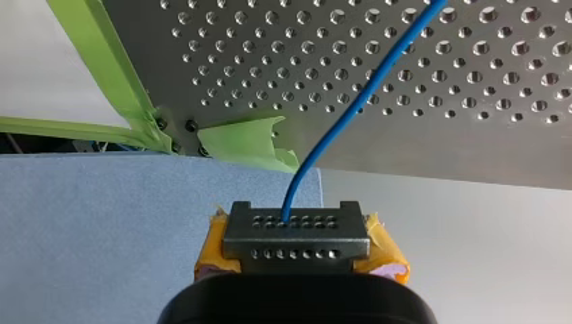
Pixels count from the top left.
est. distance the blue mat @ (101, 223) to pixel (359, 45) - 14.2 inches
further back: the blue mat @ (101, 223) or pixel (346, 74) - the blue mat @ (101, 223)
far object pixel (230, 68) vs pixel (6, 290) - pixel (6, 290)
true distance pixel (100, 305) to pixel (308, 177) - 15.9 inches
